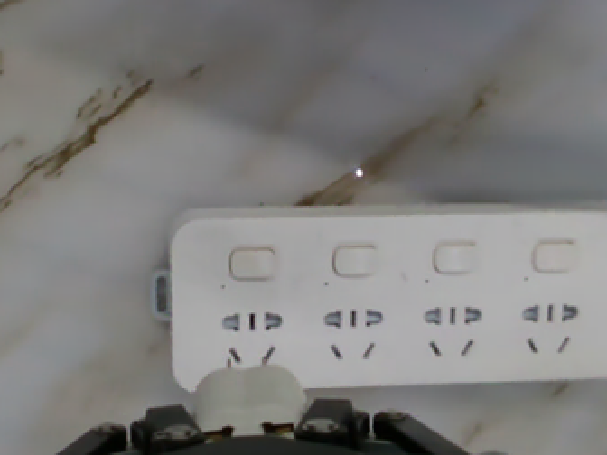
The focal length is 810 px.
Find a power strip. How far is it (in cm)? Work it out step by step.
Location: (454, 293)
Opposite edges: (417, 209), (420, 384)
Apparent size = √((420 − 417)² + (384 − 209)²) = 175 px
True size ≈ 7.5 cm
Distance = focal length × true size / apparent size = 810 × 7.5 / 175 = 34.7 cm
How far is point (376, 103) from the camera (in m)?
0.349
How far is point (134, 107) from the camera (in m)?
0.338
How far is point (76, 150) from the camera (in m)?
0.338
